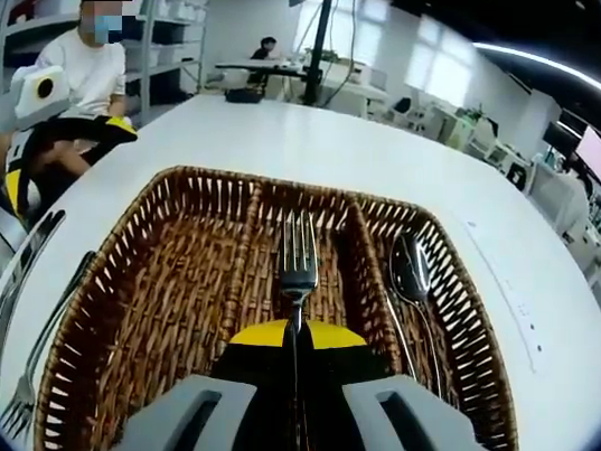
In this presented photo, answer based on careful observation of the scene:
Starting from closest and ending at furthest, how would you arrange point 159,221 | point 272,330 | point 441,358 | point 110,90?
point 272,330 → point 441,358 → point 159,221 → point 110,90

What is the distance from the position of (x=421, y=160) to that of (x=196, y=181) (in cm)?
50.0

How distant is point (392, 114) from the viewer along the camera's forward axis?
3.346 meters

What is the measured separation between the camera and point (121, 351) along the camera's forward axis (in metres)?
0.103

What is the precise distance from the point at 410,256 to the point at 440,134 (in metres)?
4.092

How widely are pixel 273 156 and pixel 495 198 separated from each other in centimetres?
56.5

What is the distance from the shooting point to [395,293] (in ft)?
0.611

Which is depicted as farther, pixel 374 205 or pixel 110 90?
pixel 110 90

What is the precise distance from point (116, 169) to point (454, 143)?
3754 mm

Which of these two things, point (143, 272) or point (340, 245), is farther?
point (340, 245)

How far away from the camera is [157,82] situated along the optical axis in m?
2.004

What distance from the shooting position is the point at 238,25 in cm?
246.0

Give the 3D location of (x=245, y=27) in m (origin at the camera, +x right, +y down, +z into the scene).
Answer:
(-0.777, -2.923, 2.502)

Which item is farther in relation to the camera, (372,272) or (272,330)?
(372,272)

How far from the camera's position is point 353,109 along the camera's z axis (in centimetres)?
216.3

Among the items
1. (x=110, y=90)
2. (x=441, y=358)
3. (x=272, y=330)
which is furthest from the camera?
(x=110, y=90)

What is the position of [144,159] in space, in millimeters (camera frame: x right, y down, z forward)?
(-229, -97, 284)

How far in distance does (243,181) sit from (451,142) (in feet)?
12.208

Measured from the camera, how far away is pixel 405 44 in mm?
2652

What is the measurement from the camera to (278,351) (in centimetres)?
8.0

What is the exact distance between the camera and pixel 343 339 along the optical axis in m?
0.088

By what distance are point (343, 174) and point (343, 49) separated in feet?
11.934

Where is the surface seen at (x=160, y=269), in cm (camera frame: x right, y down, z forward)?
(-10.9, 3.5, 15.9)
